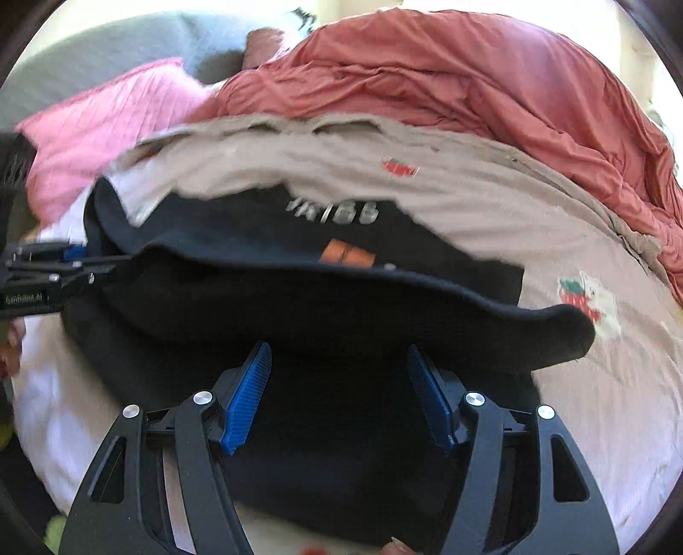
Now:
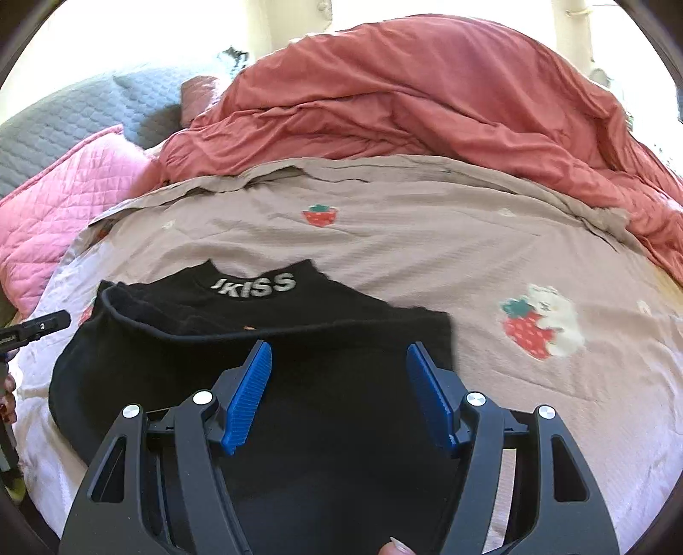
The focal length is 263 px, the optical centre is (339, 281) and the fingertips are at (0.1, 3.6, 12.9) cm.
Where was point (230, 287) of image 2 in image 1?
[306, 211]
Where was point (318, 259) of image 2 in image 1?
[400, 202]
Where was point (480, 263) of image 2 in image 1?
[541, 242]
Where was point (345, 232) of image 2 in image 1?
[424, 186]
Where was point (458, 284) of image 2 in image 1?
[525, 253]
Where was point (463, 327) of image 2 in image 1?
[529, 288]
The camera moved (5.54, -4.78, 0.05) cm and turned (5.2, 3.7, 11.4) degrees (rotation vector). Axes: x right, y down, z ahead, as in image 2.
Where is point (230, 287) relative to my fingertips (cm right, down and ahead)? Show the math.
In image 1: (306, 211)
Lens distortion: too large to triangulate
Depth by eye ≈ 26.4 cm
Right of the camera ≈ -11.6 cm
Down from the camera ≈ 0.7 cm
From the fingertips = (right, down, depth) - fingertips = (-11.6, 0.7, 26.4) - (0.1, 3.6, 12.9) = (-11.7, -2.9, 13.5) cm
Is that point where the fingertips would close? no
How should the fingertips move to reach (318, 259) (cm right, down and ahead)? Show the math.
In image 1: (400, 202)
Lens distortion: small
Corrected for the turn = (400, 202) rotated by (-5.2, -3.7, -11.4) degrees = (367, 220)
Disparity in x = 367 - 318 = 49 px
Pixels from centre = 367 - 339 = 28 px
Depth = (focal length · move right - pixels from centre · move ahead) / disparity = (263 · 5.54 - 28 · 0.05) / 49 = (1457.02 - 1.4) / 49 = 1455.62 / 49 = 29.7 cm
Right of the camera = (x - centre x) · depth / focal length = (318 - 339) · 29.7 / 263 = -2.4 cm
Down from the camera = (y - centre y) · depth / focal length = (259 - 281) · 29.7 / 263 = -2.5 cm
From the fingertips = (right, down, depth) - fingertips = (-2.4, -2.5, 29.7) - (0.1, 3.6, 12.9) = (-2.5, -6.1, 16.8) cm
Is that point where the fingertips would close? no
